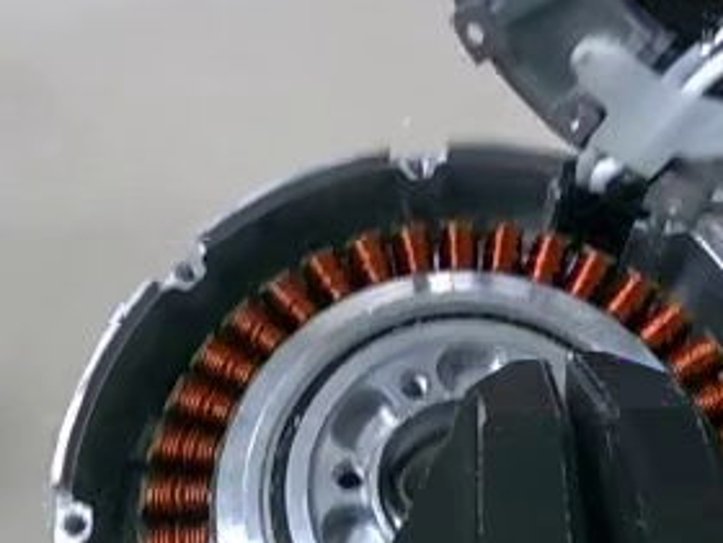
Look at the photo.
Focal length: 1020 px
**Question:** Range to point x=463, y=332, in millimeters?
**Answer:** 125 mm.

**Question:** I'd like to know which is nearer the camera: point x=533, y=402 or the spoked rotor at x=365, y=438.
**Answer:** Point x=533, y=402.

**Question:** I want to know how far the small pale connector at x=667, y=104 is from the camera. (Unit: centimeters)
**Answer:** 12.2 cm.

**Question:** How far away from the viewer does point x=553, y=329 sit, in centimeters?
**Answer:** 12.5 cm.

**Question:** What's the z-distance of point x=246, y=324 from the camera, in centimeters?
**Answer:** 13.1 cm.

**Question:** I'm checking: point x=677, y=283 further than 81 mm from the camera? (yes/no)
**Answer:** Yes.

